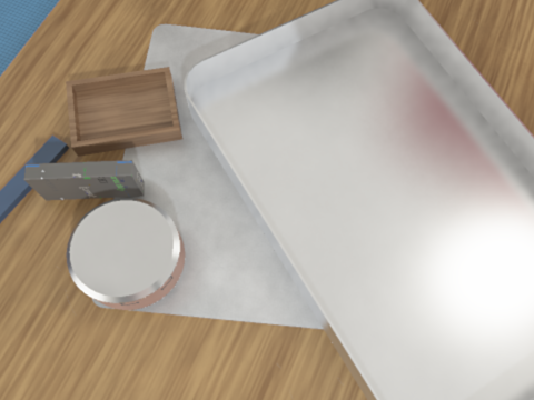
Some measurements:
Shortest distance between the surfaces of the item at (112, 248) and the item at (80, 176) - 14 mm
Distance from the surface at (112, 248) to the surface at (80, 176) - 64 mm
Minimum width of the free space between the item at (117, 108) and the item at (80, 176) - 28 mm
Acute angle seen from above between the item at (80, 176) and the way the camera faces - 86°
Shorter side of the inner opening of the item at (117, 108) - 58 mm
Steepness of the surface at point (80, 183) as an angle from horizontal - 90°
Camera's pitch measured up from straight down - 24°
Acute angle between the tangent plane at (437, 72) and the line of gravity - 89°
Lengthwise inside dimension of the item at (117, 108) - 82 mm
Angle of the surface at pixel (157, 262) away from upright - 90°
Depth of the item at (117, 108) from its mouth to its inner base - 11 mm
